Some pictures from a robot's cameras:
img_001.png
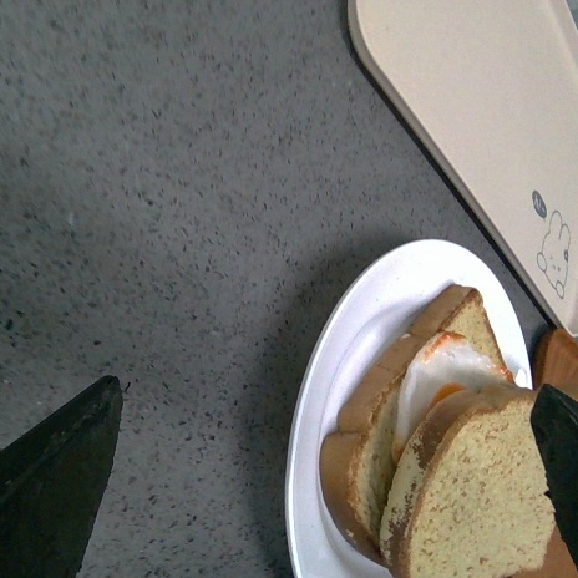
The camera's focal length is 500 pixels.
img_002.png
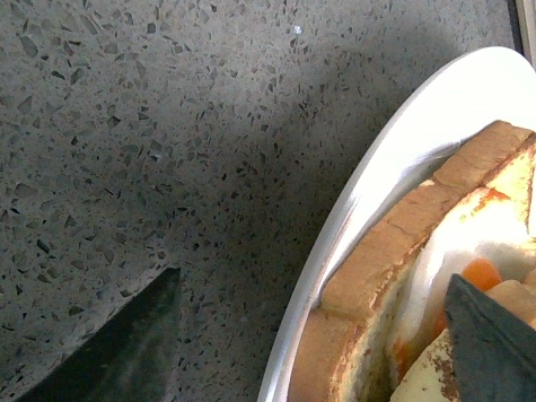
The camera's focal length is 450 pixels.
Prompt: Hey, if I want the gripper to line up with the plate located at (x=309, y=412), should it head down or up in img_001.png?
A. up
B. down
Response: B

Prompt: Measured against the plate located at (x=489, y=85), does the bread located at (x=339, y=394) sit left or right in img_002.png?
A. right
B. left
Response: B

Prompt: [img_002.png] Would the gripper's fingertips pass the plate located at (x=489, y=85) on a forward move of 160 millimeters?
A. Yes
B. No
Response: A

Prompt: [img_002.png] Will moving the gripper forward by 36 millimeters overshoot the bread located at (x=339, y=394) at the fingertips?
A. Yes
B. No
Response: A

